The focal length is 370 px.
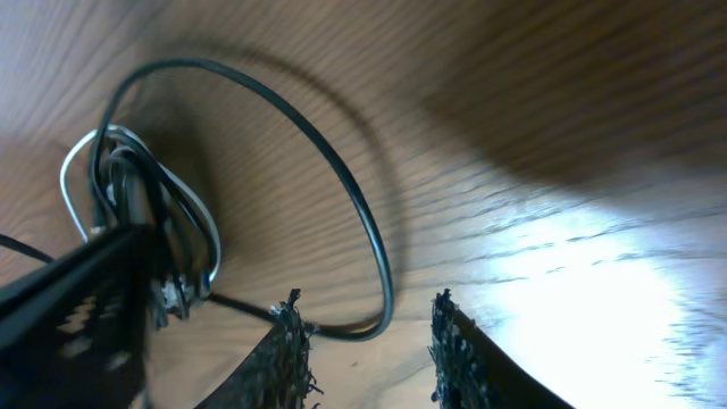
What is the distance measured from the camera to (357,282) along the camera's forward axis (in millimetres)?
176

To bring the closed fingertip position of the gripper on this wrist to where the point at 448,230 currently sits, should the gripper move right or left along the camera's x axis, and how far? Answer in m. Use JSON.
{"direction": "right", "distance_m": 0.034}

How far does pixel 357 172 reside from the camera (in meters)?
0.157

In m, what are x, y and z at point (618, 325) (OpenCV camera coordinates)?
(0.085, 0.040, 0.120)

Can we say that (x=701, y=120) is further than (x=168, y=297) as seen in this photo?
No

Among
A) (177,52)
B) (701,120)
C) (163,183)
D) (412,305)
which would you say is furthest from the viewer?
(163,183)

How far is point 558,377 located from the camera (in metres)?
0.137

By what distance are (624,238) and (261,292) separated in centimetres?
18.1

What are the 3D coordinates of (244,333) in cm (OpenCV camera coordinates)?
(-7.7, 8.7, 24.4)

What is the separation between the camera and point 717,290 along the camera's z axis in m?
0.104

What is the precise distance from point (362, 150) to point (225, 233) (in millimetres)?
114

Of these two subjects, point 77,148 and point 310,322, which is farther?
point 77,148

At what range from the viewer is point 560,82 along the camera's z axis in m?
0.108

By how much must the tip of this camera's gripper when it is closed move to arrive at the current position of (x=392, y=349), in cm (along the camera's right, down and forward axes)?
(1.6, 3.6, 8.3)

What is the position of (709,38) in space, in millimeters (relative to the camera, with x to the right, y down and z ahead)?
(85, -40, 90)

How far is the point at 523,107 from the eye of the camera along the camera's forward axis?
0.116 meters

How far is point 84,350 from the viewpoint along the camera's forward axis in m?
0.141

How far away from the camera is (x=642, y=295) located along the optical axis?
11.4 cm

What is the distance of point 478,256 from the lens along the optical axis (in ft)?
0.456

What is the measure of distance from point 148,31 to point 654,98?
23.1cm

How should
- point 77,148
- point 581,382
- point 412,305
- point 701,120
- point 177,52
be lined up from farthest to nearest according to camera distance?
point 77,148, point 177,52, point 412,305, point 581,382, point 701,120

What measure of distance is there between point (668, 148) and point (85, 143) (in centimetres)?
34.9

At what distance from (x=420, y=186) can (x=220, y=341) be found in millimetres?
204

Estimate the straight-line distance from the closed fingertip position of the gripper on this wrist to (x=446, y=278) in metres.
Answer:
0.065

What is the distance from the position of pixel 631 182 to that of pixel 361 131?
0.092 m

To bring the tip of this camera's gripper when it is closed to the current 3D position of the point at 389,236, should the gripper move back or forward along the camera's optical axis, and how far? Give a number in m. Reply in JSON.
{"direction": "forward", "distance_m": 0.064}
